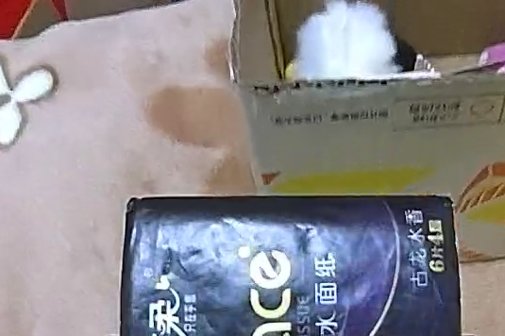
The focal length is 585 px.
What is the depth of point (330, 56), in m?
0.272
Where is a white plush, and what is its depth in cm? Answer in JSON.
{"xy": [348, 39], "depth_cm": 27.0}
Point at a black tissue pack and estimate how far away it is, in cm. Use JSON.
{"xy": [292, 313], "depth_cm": 9.8}
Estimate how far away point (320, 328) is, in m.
0.098
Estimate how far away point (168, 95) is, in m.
0.331
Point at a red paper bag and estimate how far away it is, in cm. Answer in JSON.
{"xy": [18, 7], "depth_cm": 73.6}
